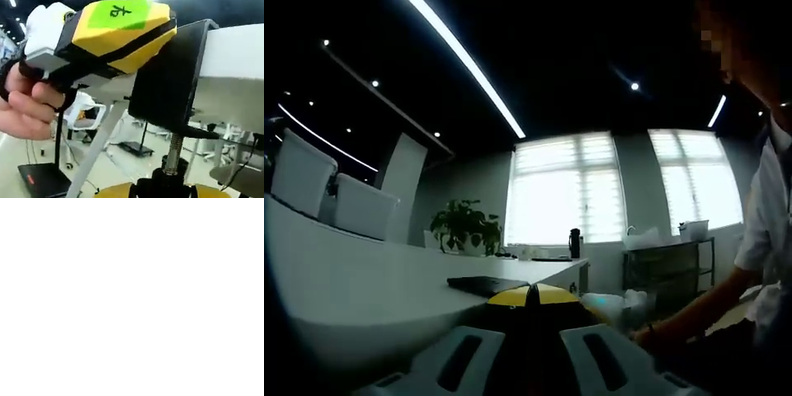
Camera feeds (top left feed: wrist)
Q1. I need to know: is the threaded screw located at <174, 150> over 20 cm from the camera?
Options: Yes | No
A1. No

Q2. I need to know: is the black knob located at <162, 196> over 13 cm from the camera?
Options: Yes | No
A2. No

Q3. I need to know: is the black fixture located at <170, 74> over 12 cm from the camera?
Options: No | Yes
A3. No

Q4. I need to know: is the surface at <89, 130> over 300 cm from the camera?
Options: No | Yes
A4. No

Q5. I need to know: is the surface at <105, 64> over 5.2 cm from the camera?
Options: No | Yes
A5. Yes

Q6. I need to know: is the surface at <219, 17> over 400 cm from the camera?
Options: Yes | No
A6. No

